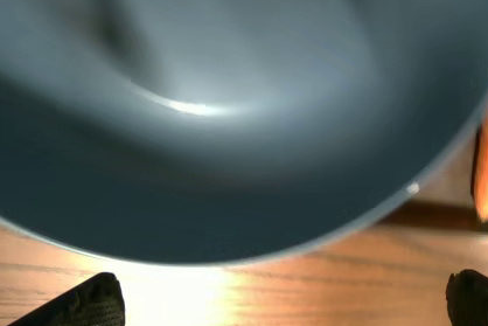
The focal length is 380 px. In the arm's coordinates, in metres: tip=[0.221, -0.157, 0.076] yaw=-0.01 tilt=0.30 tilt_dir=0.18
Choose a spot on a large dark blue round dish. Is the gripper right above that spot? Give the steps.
Large dark blue round dish: pixel (222, 85)
Going straight down, the gripper lands at: (234, 179)
Offset right in the image ≈ 0.000 m
Offset up in the image ≈ 0.034 m
Image right, in the arm's axes = (cos(yaw), sin(yaw)) = (cos(-0.01), sin(-0.01)) = (1.000, -0.010)
Image up, in the arm's axes = (-sin(yaw), cos(yaw)) = (0.010, 1.000)
Move = offset right × image right + offset up × image up = 0.000 × (1.000, -0.010) + 0.034 × (0.010, 1.000) = (0.000, 0.034) m
Target = tip + move = (0.221, -0.157) + (0.000, 0.034) = (0.221, -0.123) m
Distance to move = √(0.000² + 0.034²) = 0.034 m
Lined up (within 0.02 m)? 0.034 ≥ 0.02, so no
